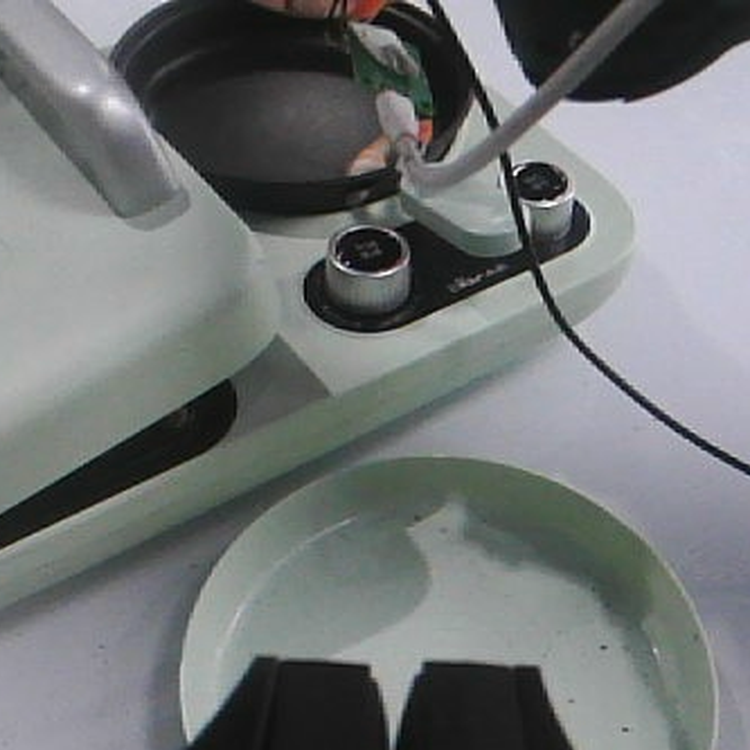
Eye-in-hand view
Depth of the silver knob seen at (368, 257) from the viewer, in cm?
42.9 cm

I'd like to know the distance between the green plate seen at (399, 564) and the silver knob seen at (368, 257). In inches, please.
4.7 in

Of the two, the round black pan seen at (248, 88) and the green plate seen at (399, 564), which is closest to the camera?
the green plate

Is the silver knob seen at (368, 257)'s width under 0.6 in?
no

